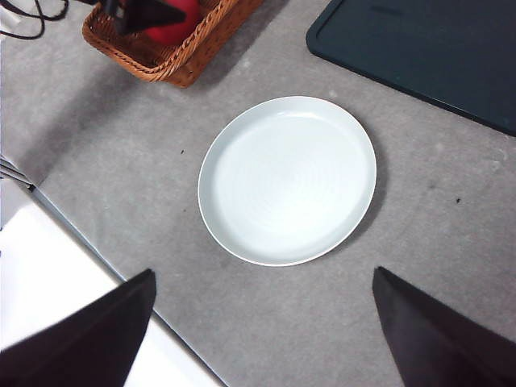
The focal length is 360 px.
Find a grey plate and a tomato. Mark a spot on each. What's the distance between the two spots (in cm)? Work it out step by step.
Grey plate: at (286, 181), depth: about 38.0 cm
Tomato: at (174, 27), depth: about 45.5 cm
Offset in the image plane: about 23.6 cm
Depth offset = 45.5 - 38.0 = 7.5 cm
Total distance = sqrt(offset in the image plane^2 + depth offset^2) = sqrt(23.6^2 + 7.5^2) = 24.8 cm
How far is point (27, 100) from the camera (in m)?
0.58
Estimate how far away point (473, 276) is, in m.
0.30
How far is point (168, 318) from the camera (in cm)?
37.0
